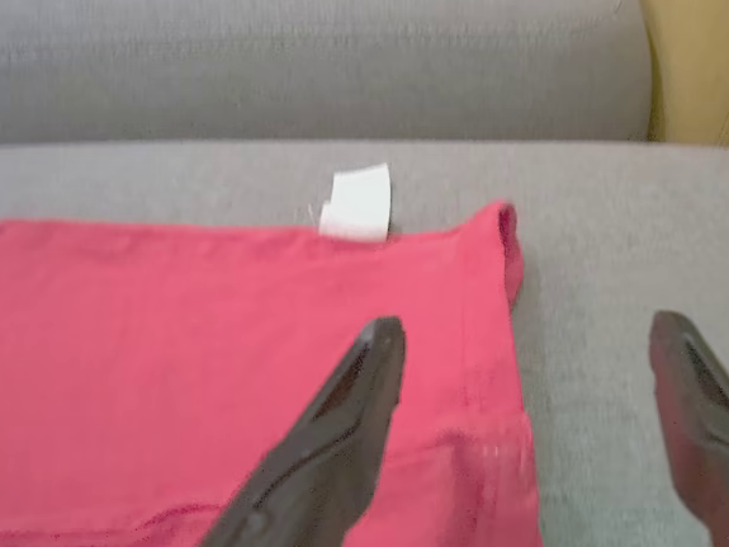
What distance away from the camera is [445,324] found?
0.671ft

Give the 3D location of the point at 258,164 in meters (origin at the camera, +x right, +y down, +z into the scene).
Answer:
(-0.047, -0.050, 0.310)

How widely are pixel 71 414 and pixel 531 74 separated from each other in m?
0.34

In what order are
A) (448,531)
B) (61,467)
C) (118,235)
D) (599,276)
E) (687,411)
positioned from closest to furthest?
(687,411) < (448,531) < (61,467) < (599,276) < (118,235)

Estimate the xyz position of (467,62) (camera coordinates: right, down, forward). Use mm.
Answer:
(68, -142, 419)

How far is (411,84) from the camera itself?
0.43 meters

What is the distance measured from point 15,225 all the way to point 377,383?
0.667ft

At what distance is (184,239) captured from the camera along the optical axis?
254mm

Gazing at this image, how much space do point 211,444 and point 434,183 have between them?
143mm

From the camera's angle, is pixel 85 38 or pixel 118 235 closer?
pixel 118 235

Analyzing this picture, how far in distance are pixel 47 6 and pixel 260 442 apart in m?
0.37

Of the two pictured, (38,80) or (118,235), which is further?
(38,80)

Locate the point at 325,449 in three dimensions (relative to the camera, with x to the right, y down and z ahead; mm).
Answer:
(-5, 22, 83)

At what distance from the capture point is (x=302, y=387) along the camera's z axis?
0.21 m

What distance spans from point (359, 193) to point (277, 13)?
0.21 meters

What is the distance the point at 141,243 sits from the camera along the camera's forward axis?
0.25 m

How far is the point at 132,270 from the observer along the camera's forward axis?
249mm

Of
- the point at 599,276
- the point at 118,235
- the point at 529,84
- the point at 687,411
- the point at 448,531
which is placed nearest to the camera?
the point at 687,411

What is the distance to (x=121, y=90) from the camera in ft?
1.45

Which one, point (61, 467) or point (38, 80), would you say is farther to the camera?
point (38, 80)

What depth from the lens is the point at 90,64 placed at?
0.44 metres

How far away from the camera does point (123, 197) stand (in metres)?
0.29

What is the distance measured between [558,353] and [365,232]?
0.09 meters
